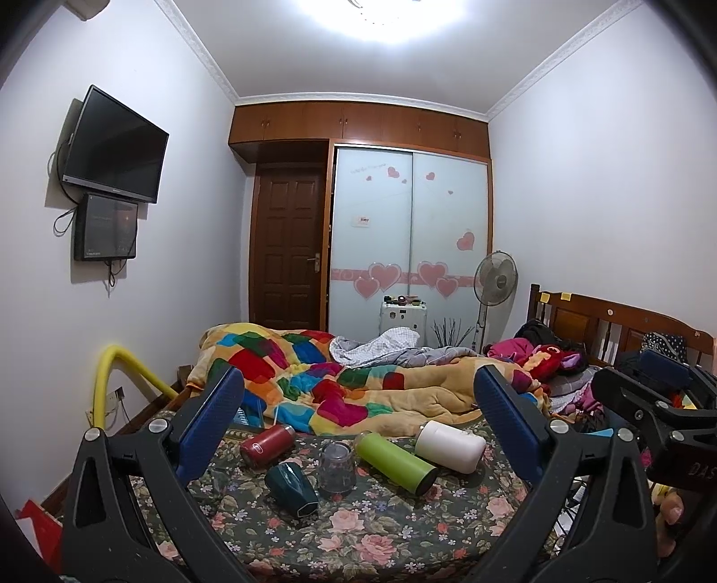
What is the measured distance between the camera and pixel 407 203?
234.5cm

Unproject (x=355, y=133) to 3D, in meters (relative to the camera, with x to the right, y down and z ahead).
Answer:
(-0.033, -1.404, 2.223)

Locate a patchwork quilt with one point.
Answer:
[340,385]

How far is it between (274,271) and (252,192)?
0.96 m

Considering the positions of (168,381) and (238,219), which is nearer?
(168,381)

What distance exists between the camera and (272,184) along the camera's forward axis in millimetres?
2872

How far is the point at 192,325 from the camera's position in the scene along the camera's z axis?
1.87 m

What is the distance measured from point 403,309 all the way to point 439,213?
957 millimetres

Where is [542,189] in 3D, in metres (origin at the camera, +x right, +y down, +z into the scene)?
(1.308, -0.710, 1.550)

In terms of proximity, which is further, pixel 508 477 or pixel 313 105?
pixel 313 105

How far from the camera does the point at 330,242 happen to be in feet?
7.76

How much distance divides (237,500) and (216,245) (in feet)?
7.68

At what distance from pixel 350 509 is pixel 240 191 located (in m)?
3.04

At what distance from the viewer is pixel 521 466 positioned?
0.06 metres

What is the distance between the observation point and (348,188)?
7.625ft

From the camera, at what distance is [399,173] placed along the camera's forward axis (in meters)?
2.31

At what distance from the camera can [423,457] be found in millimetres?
476

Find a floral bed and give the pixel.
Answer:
(368, 533)

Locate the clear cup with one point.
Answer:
(336, 467)

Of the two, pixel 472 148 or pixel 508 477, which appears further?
pixel 472 148
